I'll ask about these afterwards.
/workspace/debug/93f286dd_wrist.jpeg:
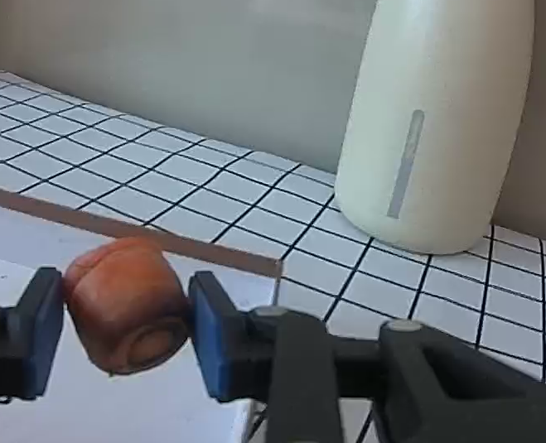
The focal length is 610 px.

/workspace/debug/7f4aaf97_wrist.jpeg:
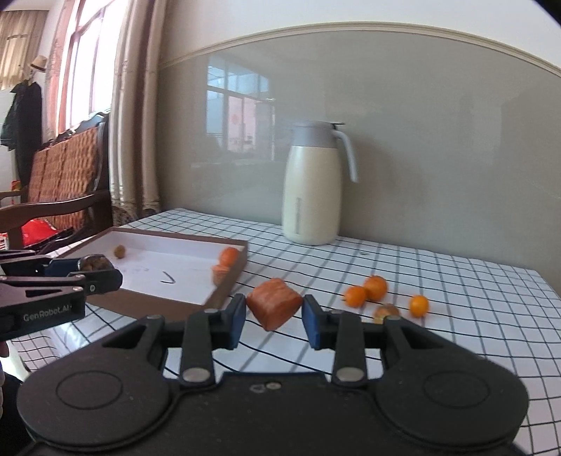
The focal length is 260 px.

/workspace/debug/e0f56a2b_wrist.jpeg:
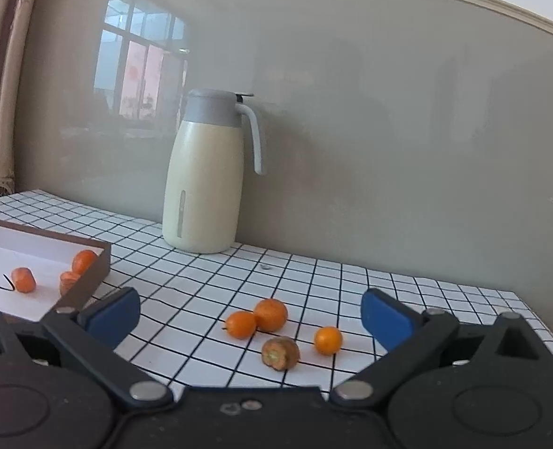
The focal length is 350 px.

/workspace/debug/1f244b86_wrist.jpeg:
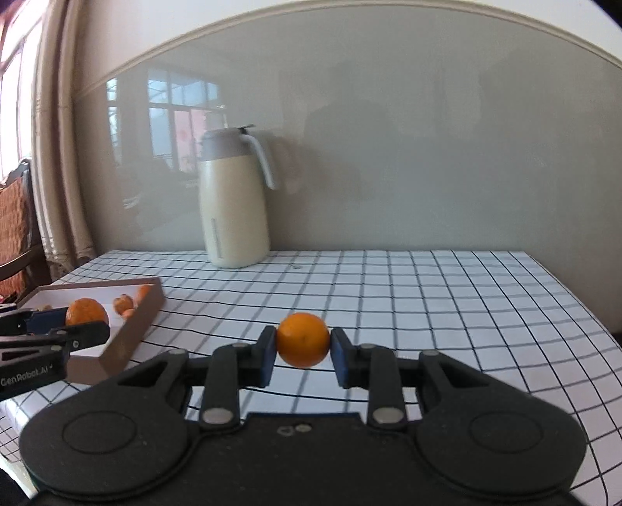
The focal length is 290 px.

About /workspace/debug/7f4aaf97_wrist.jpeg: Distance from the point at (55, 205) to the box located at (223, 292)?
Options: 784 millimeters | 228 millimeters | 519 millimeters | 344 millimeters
784 millimeters
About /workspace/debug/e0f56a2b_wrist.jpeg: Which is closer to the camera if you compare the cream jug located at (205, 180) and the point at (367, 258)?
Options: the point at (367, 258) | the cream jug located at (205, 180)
the cream jug located at (205, 180)
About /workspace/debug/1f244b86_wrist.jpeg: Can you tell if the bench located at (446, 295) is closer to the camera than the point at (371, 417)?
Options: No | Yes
No
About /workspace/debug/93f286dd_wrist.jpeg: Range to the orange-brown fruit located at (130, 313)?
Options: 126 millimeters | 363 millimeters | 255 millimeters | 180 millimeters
126 millimeters
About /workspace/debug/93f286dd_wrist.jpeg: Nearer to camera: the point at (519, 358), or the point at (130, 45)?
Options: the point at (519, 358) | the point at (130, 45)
the point at (519, 358)
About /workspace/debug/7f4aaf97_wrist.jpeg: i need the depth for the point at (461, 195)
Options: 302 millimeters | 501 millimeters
501 millimeters
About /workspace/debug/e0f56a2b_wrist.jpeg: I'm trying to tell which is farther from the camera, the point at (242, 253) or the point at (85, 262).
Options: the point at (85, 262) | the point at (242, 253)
the point at (242, 253)
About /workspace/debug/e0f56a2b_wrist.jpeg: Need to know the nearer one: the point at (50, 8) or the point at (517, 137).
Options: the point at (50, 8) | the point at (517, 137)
the point at (517, 137)
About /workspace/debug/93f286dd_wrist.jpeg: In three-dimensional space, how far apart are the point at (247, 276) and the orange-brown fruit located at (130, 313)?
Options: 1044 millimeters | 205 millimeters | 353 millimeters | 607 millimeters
205 millimeters
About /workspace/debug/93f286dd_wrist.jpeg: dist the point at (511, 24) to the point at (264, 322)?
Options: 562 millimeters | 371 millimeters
371 millimeters
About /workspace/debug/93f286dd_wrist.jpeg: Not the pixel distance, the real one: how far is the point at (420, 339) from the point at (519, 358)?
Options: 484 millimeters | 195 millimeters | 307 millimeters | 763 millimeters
307 millimeters
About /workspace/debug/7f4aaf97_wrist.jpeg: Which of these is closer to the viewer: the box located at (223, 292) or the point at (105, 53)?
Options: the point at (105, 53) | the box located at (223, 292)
the box located at (223, 292)
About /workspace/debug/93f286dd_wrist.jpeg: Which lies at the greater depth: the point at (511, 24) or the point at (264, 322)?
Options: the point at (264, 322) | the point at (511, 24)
the point at (511, 24)
